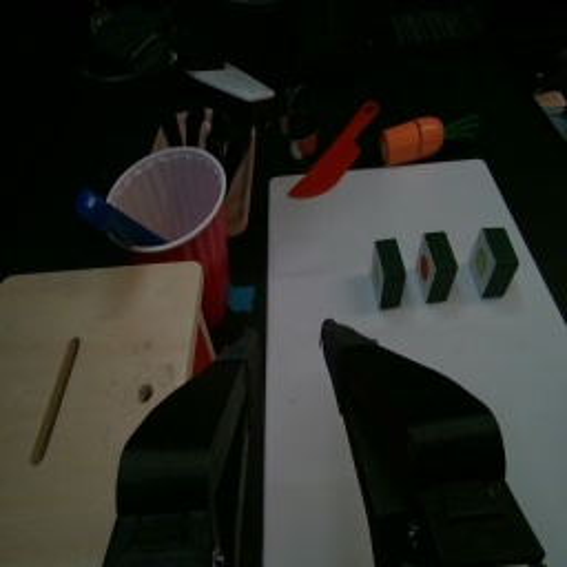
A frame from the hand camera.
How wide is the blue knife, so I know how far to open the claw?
Best guess: 17mm.
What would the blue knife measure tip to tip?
That's around 60mm.
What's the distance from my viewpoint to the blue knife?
Somewhere near 196mm.
